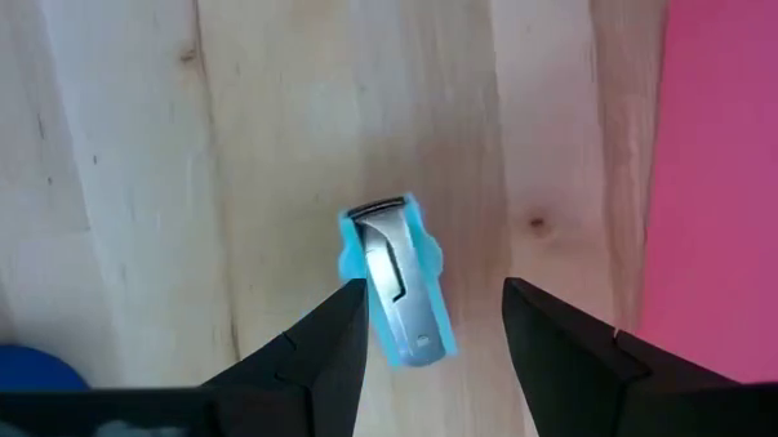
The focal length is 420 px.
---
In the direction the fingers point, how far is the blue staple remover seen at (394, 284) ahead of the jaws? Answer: 1.6cm
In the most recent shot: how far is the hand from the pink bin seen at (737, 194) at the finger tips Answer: 10.8cm
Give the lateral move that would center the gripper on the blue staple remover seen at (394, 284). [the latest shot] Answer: left 1.4cm
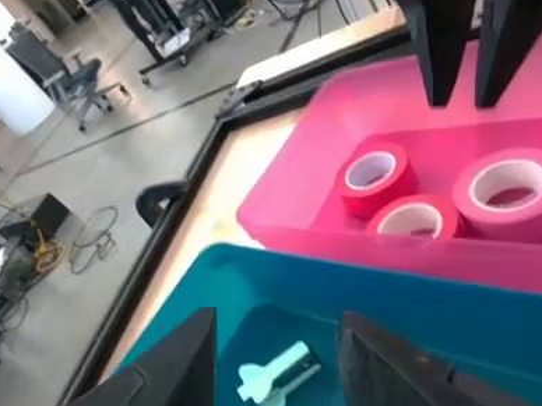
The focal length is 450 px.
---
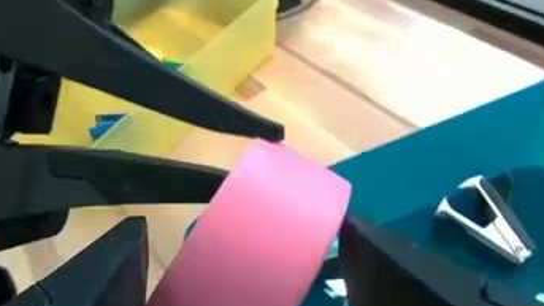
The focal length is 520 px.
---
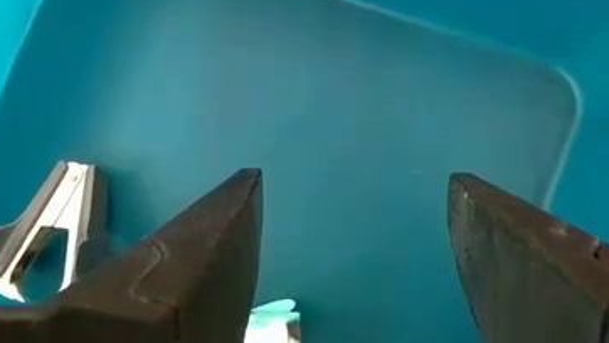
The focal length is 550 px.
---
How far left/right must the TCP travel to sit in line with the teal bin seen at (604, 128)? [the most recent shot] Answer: right 8.3cm
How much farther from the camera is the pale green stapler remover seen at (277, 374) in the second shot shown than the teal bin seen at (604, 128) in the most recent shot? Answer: 11.6cm
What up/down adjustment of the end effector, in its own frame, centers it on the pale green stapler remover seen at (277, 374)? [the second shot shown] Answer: down 11.6cm
